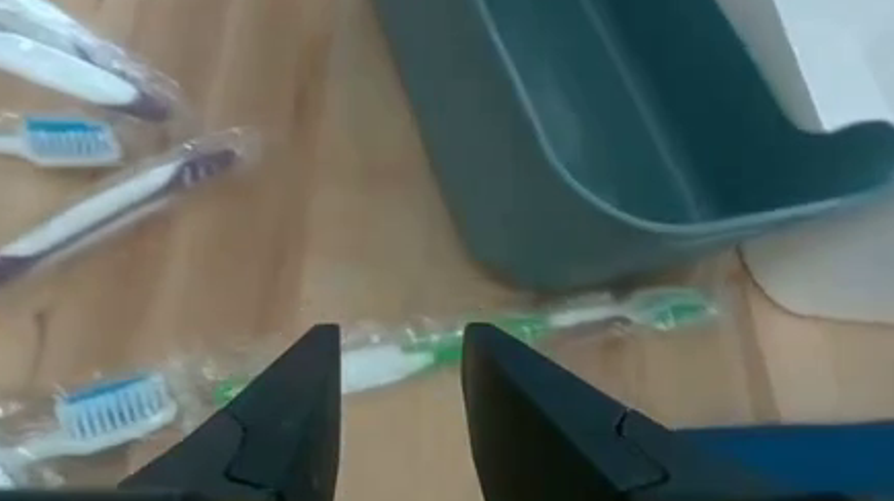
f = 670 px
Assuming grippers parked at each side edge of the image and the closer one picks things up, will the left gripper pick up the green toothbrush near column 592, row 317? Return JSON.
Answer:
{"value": "no"}
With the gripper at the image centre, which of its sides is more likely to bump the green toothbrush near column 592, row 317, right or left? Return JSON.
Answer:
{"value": "right"}
